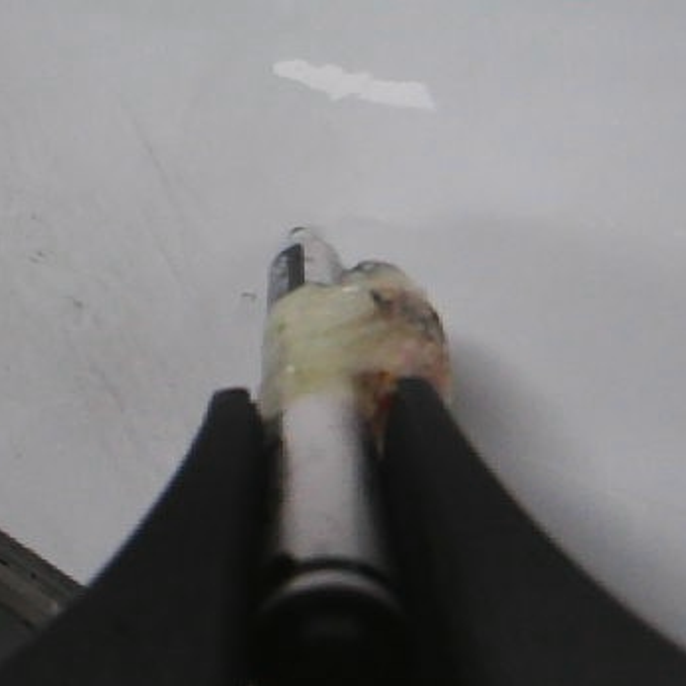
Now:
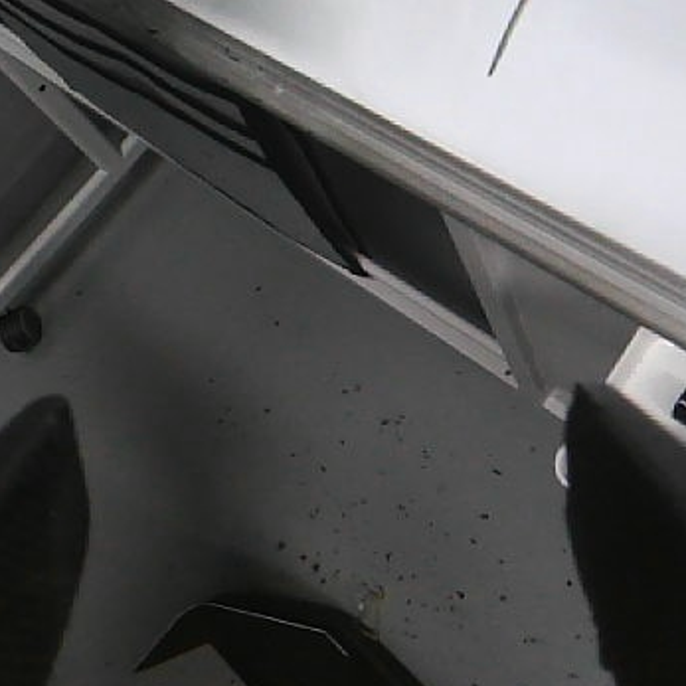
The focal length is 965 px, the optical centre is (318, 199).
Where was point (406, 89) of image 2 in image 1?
hidden
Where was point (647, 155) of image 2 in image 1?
out of view
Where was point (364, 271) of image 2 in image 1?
out of view
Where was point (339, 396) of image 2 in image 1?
out of view
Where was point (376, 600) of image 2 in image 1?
out of view
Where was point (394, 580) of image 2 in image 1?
out of view
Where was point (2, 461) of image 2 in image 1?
on the gripper
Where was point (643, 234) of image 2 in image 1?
out of view
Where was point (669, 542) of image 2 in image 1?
on the gripper
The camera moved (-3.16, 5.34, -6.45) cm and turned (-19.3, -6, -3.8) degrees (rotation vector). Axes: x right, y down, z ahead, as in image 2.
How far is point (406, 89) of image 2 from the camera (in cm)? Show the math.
Match in image 1: hidden, so can't triangulate
Depth by eye ≈ 32.6 cm
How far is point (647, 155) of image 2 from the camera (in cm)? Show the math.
Match in image 1: out of view, so can't triangulate
Depth by eye ≈ 27.2 cm
